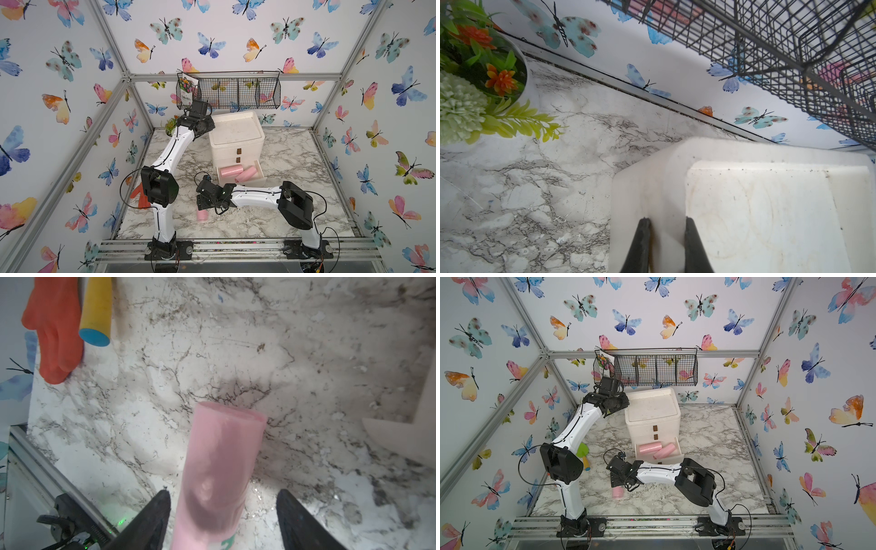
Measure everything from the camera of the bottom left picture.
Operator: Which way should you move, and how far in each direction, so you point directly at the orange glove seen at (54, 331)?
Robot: 22.2 centimetres left and 8.7 centimetres up
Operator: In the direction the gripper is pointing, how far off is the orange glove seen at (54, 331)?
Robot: ~16.3 centimetres
